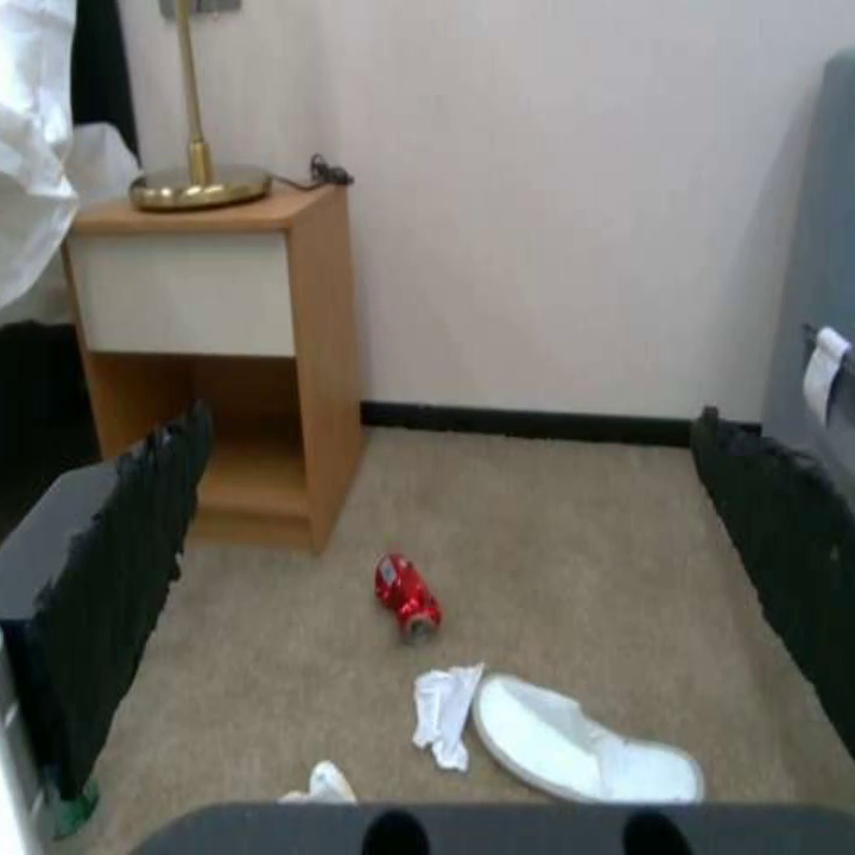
Input: Please tell me the depth of the tissue as seen from the camera. In centimeters, please.
Output: 74.8
Input: Tell me how wide the can is. In centimeters, please.
Output: 7.4
Input: whats closer to the camera the slipper or the can
Output: slipper
